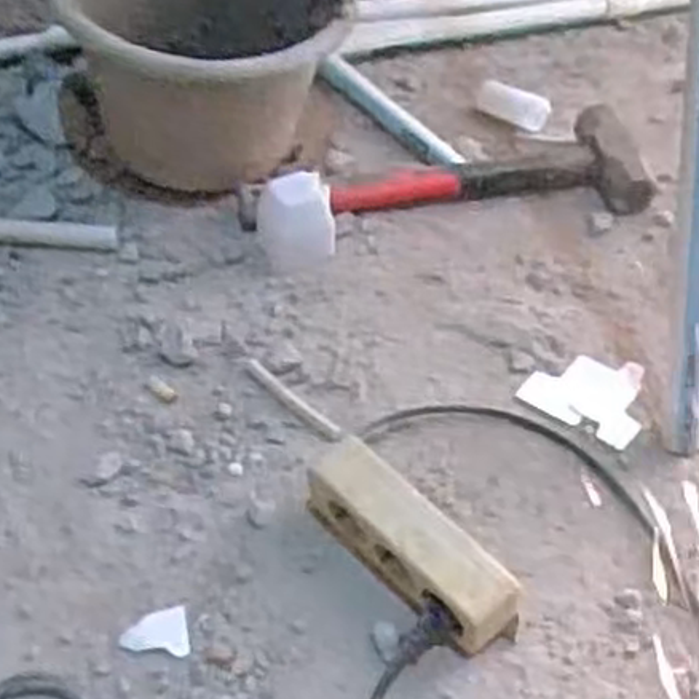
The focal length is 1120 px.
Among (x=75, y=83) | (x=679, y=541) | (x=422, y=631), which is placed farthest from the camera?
(x=75, y=83)

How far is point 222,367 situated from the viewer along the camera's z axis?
87.0cm

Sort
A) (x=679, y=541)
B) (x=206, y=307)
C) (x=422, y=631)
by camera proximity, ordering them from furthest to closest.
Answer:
(x=206, y=307) → (x=679, y=541) → (x=422, y=631)

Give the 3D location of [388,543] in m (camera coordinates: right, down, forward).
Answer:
(0.025, 0.125, 0.715)

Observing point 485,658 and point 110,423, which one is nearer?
point 485,658

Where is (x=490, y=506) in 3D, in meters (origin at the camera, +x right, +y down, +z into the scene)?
(0.101, 0.112, 0.799)

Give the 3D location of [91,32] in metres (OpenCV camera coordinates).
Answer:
(-0.205, -0.251, 0.900)

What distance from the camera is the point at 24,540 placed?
0.754 metres

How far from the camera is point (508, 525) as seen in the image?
788mm

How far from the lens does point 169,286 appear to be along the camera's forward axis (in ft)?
3.069

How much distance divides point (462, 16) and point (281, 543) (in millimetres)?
741

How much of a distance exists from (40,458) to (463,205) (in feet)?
1.529

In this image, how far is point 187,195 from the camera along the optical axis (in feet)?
3.373

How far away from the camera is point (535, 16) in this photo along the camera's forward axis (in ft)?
4.212

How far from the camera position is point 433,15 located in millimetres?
1285

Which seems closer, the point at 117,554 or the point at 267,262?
the point at 117,554

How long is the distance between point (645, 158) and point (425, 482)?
420 mm

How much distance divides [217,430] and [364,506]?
0.154 meters

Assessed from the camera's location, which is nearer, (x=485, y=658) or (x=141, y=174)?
(x=485, y=658)

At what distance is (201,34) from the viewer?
1106 millimetres

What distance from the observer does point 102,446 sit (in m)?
0.813

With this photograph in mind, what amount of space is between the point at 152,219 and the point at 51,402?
0.744 ft

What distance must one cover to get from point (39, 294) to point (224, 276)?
0.155 m
